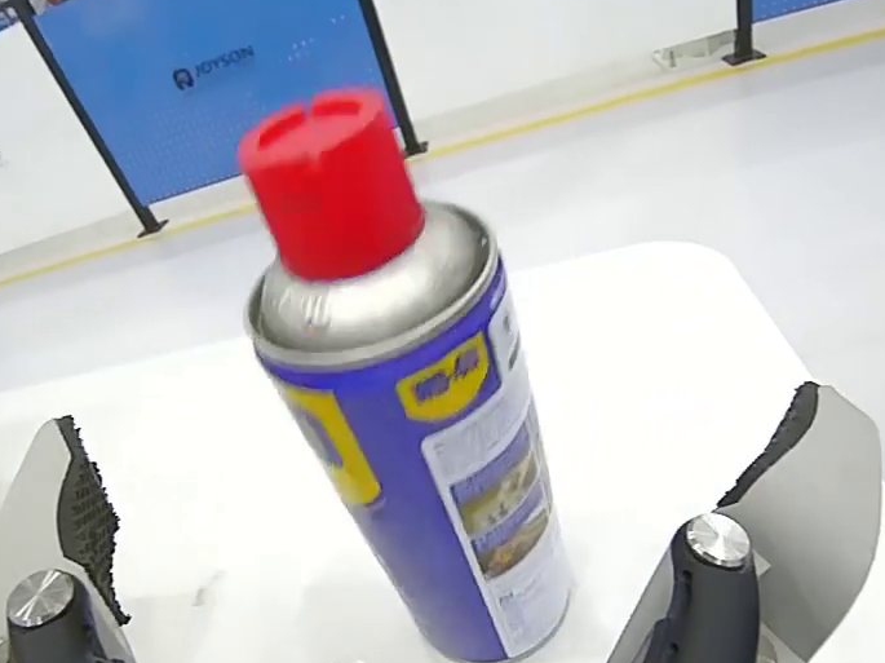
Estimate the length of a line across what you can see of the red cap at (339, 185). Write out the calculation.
Real size: about 3.3 cm
Edge pixels: (264, 217), (402, 159)
Apparent size = sqrt((402 - 264)^2 + (217 - 159)^2) = 150 px
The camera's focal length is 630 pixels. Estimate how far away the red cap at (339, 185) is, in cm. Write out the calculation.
Depth = focal length * real size / apparent size = 630 * 3.3 / 150 = 13.9 cm
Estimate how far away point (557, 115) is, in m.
2.625
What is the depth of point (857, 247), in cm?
135.3
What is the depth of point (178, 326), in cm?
226.2
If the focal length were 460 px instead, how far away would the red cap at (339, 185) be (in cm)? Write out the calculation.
Depth = focal length * real size / apparent size = 460 * 3.3 / 150 = 10.1 cm
